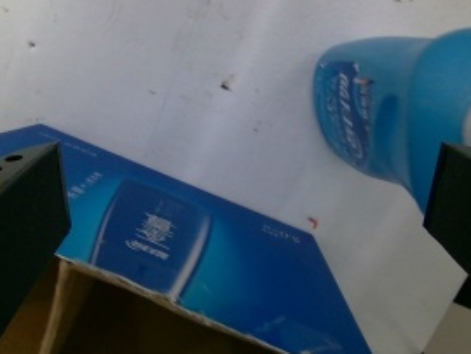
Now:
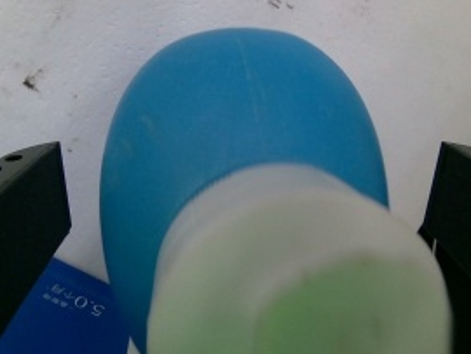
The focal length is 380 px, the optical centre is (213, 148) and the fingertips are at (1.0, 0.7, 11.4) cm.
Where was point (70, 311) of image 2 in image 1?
[282, 239]
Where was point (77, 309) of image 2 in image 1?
[284, 238]
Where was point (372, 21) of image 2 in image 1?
out of view
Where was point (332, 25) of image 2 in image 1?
[444, 7]
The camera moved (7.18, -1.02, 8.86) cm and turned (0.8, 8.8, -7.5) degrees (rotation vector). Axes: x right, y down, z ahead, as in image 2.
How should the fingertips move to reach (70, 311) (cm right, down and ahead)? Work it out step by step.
In image 1: (282, 239)
Lens distortion: small
With the camera's turn undone = (282, 239) rotated by (-0.8, -8.8, 7.5) degrees = (211, 248)
Parallax in x = 211 - 70 = 141 px
Pixels from centre = 211 - 213 = -2 px
Depth = (focal length * move right - pixels from centre * move ahead) / parallax = (380 * 7.18 - (-2) * 8.86) / 141 = (2728.4 - (-17.72)) / 141 = 2746.12 / 141 = 19.5 cm
Right of the camera = (x - centre x) * depth / focal length = (70 - 213) * 19.5 / 380 = -7.3 cm
Down from the camera = (y - centre y) * depth / focal length = (311 - 148) * 19.5 / 380 = 8.4 cm
Offset = (right, down, depth) - fingertips = (-7.3, 8.4, 19.5) - (1.0, 0.7, 11.4) = (-8.3, 7.7, 8.1) cm
Between the fingers? no
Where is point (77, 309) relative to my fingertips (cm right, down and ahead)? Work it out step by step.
In image 1: (284, 238)
Lens distortion: small
With the camera's turn undone = (284, 238) rotated by (-0.8, -8.8, 7.5) degrees = (213, 247)
Parallax in x = 213 - 77 = 136 px
Pixels from centre = 213 - 213 = 0 px
Depth = (focal length * move right - pixels from centre * move ahead) / parallax = (380 * 7.18 - 0 * 8.86) / 136 = (2728.4 - 0) / 136 = 2728.4 / 136 = 20.1 cm
Right of the camera = (x - centre x) * depth / focal length = (77 - 213) * 20.1 / 380 = -7.2 cm
Down from the camera = (y - centre y) * depth / focal length = (309 - 148) * 20.1 / 380 = 8.5 cm
Offset = (right, down, depth) - fingertips = (-7.2, 8.5, 20.1) - (1.0, 0.7, 11.4) = (-8.2, 7.8, 8.7) cm
Between the fingers? no
